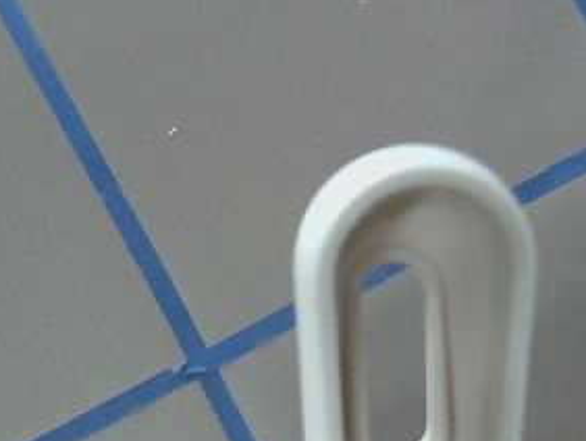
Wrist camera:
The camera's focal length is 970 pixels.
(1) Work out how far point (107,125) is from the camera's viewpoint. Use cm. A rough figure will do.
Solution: About 44 cm from the camera.
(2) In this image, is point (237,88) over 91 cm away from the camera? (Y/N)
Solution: N.
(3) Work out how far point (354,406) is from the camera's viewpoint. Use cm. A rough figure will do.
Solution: About 14 cm.
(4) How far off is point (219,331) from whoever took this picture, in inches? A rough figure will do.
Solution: I'd estimate 17 in.
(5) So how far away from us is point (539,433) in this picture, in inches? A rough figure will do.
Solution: About 16 in.
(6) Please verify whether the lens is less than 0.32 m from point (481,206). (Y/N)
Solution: Y.
